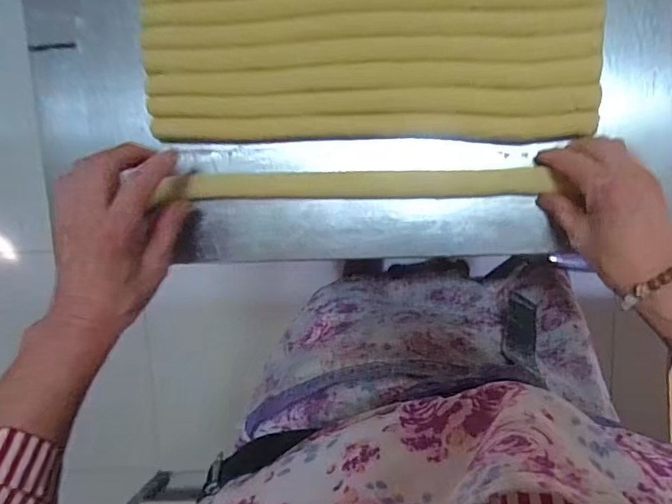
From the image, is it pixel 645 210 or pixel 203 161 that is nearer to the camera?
pixel 645 210

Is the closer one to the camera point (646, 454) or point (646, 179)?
point (646, 454)

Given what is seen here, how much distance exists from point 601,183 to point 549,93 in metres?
0.105

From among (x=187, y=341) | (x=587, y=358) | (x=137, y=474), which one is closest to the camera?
(x=587, y=358)

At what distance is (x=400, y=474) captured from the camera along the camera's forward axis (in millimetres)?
170

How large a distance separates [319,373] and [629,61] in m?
0.363

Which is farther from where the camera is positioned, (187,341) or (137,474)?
(187,341)

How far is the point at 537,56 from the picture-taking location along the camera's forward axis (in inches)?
15.26

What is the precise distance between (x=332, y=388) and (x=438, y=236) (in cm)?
16.3

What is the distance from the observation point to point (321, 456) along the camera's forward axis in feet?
0.623

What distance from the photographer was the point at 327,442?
0.649 feet

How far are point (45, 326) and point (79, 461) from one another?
106.7 centimetres

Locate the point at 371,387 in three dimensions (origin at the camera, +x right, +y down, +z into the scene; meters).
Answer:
(0.026, 0.096, 0.336)

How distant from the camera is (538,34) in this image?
1.265 ft

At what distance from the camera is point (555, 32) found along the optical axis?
38.1 cm

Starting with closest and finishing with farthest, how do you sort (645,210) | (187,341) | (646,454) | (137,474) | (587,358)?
(646,454), (645,210), (587,358), (137,474), (187,341)

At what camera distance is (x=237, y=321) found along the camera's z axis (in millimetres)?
1674

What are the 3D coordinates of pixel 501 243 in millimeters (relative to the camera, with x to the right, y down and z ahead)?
(148, -7, 413)

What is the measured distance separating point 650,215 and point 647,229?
10mm

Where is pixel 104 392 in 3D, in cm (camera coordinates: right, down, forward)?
(-57.5, 35.9, 128.9)

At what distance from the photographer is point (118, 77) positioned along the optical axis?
0.457 metres

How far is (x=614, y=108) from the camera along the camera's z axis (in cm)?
39.6

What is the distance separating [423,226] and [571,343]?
17.7cm
